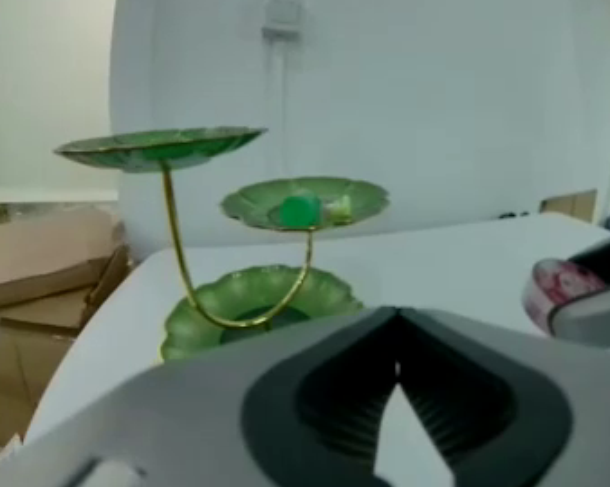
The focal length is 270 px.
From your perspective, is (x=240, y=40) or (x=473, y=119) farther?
(x=473, y=119)

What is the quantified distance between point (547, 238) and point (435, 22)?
0.677m

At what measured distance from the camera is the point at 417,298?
0.421 meters

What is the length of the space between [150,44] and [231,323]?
55.9cm

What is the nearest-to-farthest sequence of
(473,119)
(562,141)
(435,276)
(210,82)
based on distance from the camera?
(435,276) → (210,82) → (473,119) → (562,141)

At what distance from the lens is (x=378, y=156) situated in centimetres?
66.5

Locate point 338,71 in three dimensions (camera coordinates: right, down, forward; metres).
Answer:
(0.060, -0.400, 0.556)

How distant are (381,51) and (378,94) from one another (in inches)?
4.45

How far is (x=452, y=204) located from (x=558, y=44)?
85.3 centimetres

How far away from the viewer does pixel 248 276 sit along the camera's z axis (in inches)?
17.39

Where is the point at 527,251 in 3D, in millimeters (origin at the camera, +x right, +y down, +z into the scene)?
(495, 45, 494)

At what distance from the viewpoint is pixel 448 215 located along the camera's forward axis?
792mm

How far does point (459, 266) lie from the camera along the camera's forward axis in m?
0.490

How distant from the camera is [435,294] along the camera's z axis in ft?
1.386

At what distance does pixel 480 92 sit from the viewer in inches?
24.64

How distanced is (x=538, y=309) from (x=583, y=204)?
156.6 centimetres

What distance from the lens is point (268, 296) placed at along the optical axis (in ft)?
1.398

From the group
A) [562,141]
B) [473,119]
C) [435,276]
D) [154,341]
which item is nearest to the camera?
[154,341]

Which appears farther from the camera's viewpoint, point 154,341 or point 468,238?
point 468,238

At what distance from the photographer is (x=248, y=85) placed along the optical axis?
0.546 m

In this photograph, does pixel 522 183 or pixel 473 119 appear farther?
pixel 522 183

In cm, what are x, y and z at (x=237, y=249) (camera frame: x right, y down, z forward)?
(-14.6, 1.5, 61.9)

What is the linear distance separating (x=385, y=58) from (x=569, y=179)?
1132mm
